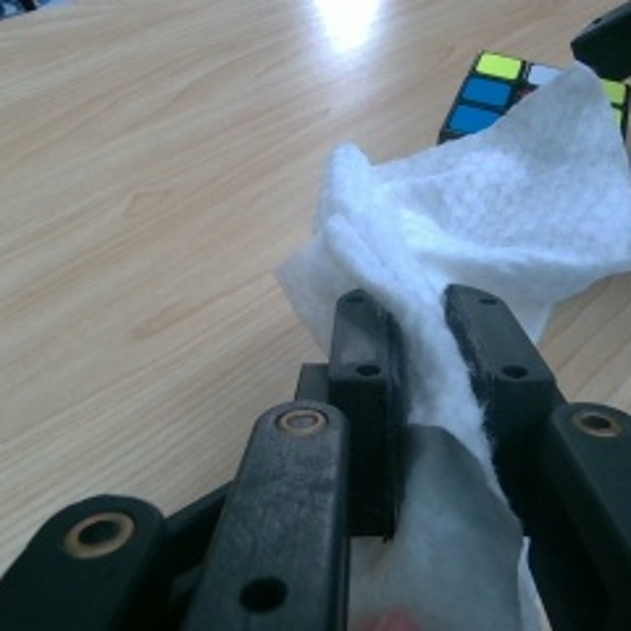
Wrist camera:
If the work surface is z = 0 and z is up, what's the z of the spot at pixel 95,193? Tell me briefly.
It's 0mm up.

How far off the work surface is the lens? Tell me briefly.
It's 157mm up.

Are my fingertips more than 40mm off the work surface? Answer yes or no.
yes

